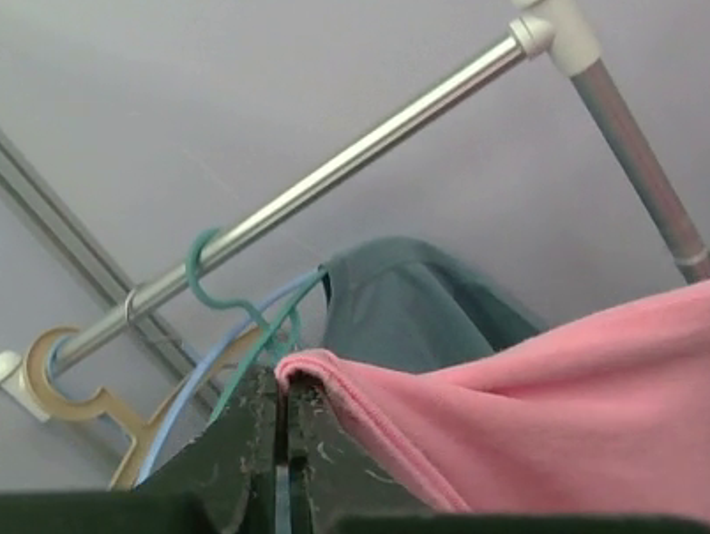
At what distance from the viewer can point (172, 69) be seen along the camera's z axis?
60.6cm

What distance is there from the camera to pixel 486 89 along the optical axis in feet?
2.01

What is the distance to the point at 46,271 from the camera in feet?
2.12

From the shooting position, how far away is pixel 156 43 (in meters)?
0.59

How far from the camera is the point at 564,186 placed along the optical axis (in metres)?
0.66

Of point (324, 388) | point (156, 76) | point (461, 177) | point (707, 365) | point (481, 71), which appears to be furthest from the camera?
point (461, 177)

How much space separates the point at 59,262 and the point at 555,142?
19.13 inches

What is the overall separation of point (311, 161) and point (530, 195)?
20.7cm

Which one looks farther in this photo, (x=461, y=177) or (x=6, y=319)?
(x=461, y=177)

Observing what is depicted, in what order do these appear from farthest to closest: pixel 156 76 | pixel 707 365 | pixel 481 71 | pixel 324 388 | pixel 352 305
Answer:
pixel 156 76 > pixel 352 305 > pixel 481 71 > pixel 707 365 > pixel 324 388

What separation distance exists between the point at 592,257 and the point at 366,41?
0.994 feet

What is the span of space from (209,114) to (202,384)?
247 millimetres

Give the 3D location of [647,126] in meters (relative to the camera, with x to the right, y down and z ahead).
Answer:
(0.257, -0.124, 0.633)

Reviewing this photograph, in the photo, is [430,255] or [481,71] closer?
[481,71]

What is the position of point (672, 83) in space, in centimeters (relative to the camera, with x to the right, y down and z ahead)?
(27.0, -15.6, 61.6)

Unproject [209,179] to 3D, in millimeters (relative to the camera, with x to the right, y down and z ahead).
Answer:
(-141, -84, 656)

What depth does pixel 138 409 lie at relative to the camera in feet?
2.11

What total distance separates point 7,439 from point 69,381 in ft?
0.22

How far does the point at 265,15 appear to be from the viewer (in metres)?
0.59

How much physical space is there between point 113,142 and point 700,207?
1.817 ft

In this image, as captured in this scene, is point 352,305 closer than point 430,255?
Yes

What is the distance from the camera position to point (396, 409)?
15.3 cm

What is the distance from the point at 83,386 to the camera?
1.890 feet
